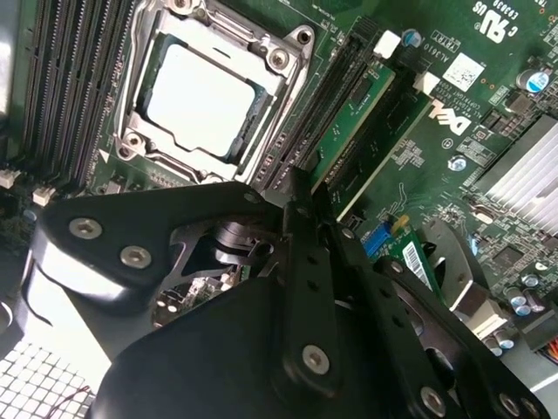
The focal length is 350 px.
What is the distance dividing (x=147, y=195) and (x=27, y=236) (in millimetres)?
189

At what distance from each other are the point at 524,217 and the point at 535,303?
0.060 metres

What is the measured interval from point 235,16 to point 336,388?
142 millimetres

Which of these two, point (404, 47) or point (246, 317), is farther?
point (404, 47)

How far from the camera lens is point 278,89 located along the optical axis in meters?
0.155

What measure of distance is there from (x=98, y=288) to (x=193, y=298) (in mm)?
172

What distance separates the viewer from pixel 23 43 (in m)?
0.163

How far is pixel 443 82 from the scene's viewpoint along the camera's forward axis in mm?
151

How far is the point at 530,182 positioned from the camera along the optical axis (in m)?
0.154

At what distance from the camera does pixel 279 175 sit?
18.1 centimetres

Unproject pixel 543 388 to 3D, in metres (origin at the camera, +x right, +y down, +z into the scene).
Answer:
(0.152, 0.104, 0.196)

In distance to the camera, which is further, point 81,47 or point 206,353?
point 81,47

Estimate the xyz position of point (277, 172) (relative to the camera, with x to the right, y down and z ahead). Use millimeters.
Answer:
(0, -18, 179)

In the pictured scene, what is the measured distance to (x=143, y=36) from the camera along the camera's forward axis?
0.499 feet

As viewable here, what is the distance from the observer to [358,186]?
15.1cm

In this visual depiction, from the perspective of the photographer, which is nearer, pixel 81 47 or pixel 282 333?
pixel 282 333

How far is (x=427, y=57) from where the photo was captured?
0.147m
